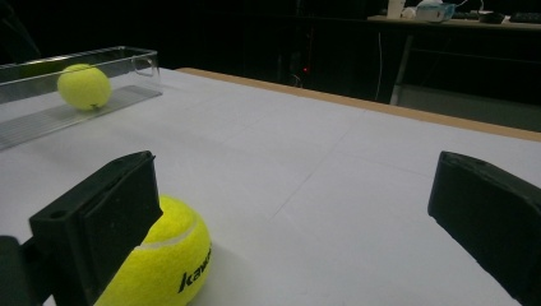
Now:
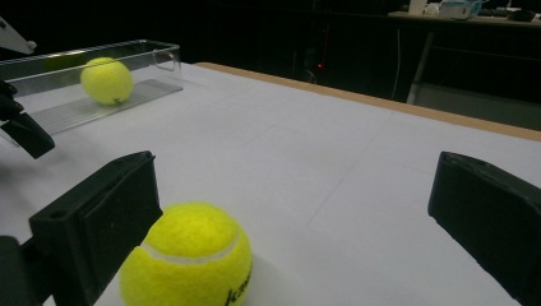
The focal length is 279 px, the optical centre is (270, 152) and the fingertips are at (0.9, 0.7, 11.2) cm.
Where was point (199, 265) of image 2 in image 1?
[153, 250]
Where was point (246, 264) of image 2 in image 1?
[203, 250]
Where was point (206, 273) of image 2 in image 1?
[159, 257]
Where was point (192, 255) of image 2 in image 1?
[146, 241]
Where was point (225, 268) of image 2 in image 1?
[178, 252]
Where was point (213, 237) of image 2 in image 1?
[168, 225]
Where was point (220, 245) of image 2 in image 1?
[174, 232]
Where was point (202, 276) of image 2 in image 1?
[155, 259]
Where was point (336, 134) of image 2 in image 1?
[308, 133]
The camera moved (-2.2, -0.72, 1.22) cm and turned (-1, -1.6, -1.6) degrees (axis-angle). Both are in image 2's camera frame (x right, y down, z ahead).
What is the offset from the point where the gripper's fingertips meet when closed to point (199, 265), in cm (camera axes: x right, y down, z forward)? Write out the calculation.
Same point in image 1: (153, 250)
Lens distortion: small
Corrected for the turn = (153, 250) rotated by (1, 1.6, 1.6) degrees = (160, 240)
Shift in x = 160 − 199 = -39 px
Pixels from centre = 160 − 270 = -110 px
Depth = (focal length × move right − pixels from centre × move ahead) ÷ shift = (279 × (-2.2) − (-110) × 1.22) ÷ (-39) = (-613.8 − (-134.2)) ÷ (-39) = -479.6 ÷ (-39) = 12.3 cm
Right of the camera = (x − centre x) × depth ÷ focal length = (199 − 270) × 12.3 ÷ 279 = -3.1 cm
Down from the camera = (y − centre y) × depth ÷ focal length = (265 − 152) × 12.3 ÷ 279 = 5.0 cm
Offset = (right, down, depth) − fingertips = (-3.1, 5.0, 12.3) − (0.9, 0.7, 11.2) = (-4.0, 4.3, 1.1) cm
Between the fingers? no
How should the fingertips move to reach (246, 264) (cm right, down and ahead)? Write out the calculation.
Same point in image 1: (203, 250)
Lens distortion: small
Corrected for the turn = (203, 250) rotated by (1, 1.6, 1.6) degrees = (209, 242)
Shift in x = 209 − 246 = -37 px
Pixels from centre = 209 − 270 = -61 px
Depth = (focal length × move right − pixels from centre × move ahead) ÷ shift = (279 × (-2.2) − (-61) × 1.22) ÷ (-37) = (-613.8 − (-74.42)) ÷ (-37) = -539.38 ÷ (-37) = 14.6 cm
Right of the camera = (x − centre x) × depth ÷ focal length = (246 − 270) × 14.6 ÷ 279 = -1.3 cm
Down from the camera = (y − centre y) × depth ÷ focal length = (264 − 152) × 14.6 ÷ 279 = 5.9 cm
Offset = (right, down, depth) − fingertips = (-1.3, 5.9, 14.6) − (0.9, 0.7, 11.2) = (-2.2, 5.2, 3.4) cm
Between the fingers? no
